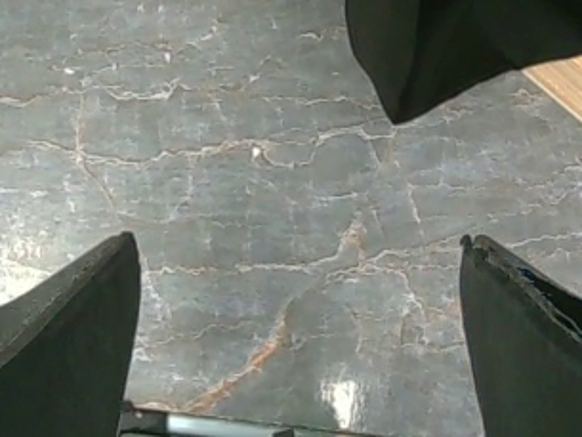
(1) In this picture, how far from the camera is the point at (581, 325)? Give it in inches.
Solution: I'd estimate 3.8 inches.
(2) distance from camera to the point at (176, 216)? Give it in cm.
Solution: Estimated at 43.5 centimetres.
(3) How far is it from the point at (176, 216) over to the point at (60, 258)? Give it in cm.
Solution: Looks like 7.1 centimetres.
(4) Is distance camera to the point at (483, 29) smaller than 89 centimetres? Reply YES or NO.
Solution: YES
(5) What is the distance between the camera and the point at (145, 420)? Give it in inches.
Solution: 16.6 inches, roughly.
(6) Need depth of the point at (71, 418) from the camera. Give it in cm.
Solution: I'd say 10.7 centimetres.
